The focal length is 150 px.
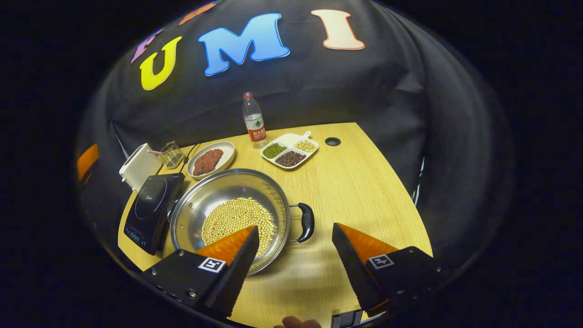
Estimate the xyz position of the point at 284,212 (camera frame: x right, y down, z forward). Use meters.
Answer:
(-0.013, 0.086, 0.239)

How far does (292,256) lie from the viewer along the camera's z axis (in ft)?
0.721

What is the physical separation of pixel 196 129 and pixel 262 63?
18.29 inches

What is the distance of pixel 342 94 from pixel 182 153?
0.761 meters

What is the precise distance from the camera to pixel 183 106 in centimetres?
48.1

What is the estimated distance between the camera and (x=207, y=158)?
0.470 meters

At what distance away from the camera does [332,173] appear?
1.214 ft

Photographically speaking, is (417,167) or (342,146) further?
(417,167)

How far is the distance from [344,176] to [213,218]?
34.9 centimetres

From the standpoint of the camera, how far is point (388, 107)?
46.9 centimetres

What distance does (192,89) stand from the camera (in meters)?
0.430

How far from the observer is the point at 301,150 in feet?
1.465

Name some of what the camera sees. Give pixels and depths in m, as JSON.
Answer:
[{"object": "counter", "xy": [359, 192], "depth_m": 0.310}]

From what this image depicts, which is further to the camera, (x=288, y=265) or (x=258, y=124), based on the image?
(x=258, y=124)

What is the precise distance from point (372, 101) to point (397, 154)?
0.299m

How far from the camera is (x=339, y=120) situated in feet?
1.869

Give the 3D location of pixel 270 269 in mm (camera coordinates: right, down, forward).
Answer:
(-39, 209, 200)

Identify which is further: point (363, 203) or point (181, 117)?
point (181, 117)
